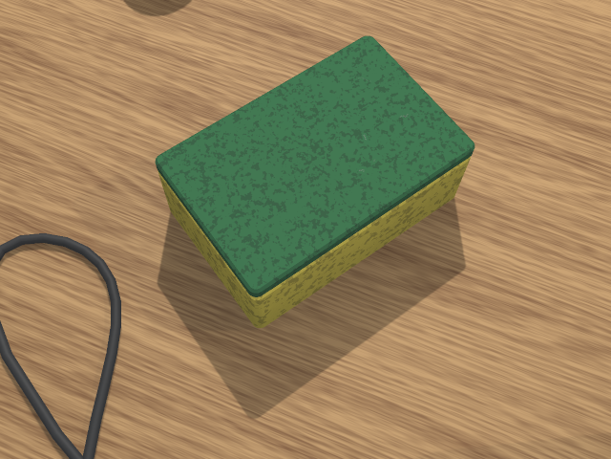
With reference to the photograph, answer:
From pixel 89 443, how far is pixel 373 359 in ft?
0.353

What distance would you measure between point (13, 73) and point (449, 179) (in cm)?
20.1

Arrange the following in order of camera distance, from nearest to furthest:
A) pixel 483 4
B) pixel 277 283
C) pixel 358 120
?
pixel 277 283 < pixel 358 120 < pixel 483 4

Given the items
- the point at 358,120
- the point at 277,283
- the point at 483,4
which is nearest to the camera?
the point at 277,283

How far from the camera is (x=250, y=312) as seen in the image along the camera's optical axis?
0.908 ft

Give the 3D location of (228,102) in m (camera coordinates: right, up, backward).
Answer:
(-0.034, 0.056, -0.335)

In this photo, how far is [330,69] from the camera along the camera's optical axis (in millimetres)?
294

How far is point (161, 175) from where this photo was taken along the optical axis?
277 mm

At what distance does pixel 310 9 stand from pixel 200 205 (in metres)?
0.139

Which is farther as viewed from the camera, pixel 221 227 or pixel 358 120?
pixel 358 120

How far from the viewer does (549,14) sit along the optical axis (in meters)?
0.361

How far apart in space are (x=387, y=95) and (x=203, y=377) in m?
0.128

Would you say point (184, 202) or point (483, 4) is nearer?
point (184, 202)

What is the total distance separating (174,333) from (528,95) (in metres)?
0.189

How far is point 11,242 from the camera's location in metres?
0.299

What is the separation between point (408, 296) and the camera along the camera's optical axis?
0.297 meters

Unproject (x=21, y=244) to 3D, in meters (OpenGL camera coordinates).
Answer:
(-0.114, -0.006, -0.301)

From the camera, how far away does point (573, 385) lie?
28.2cm

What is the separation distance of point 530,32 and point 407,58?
2.43 inches

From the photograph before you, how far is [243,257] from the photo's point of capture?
0.259m

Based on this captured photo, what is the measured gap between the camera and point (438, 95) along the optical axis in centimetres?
33.9

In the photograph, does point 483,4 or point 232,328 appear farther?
point 483,4

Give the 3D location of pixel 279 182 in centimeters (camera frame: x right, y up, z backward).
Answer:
(-0.9, 1.7, -27.2)
